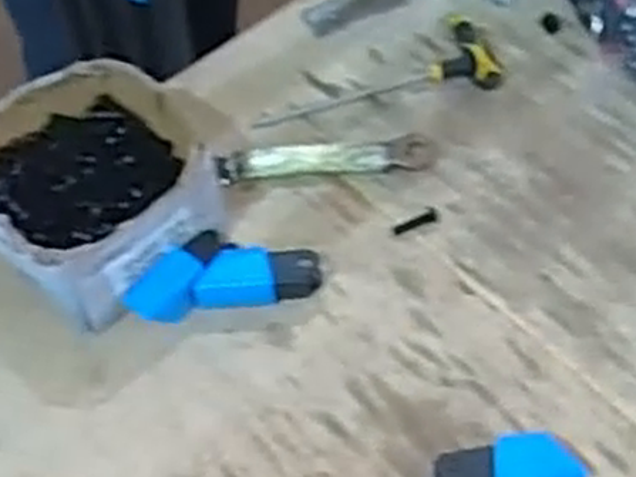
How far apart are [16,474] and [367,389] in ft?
0.780

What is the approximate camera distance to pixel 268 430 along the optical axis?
0.706 m

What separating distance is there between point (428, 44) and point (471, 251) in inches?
9.06

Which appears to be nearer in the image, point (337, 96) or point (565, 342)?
point (565, 342)

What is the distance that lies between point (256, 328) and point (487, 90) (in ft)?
0.945

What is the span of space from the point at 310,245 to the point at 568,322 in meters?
0.193

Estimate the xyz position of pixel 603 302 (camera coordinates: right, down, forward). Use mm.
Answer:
(199, 45, 751)

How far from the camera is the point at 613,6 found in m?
0.901

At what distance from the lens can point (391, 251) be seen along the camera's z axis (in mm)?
787

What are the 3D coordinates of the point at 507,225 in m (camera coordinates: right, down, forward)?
(0.140, -0.009, 0.802)

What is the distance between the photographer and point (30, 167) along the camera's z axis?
0.826m

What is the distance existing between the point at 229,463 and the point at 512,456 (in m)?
0.182

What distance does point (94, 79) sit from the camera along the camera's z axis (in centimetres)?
82.4

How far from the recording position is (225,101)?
90.7 centimetres

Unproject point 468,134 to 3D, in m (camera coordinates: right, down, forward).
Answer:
(0.119, -0.081, 0.860)

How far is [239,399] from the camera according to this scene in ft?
2.375

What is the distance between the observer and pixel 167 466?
69.1 centimetres

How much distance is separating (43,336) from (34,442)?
8.2 centimetres

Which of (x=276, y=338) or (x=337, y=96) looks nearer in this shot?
(x=276, y=338)

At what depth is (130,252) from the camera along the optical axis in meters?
0.731
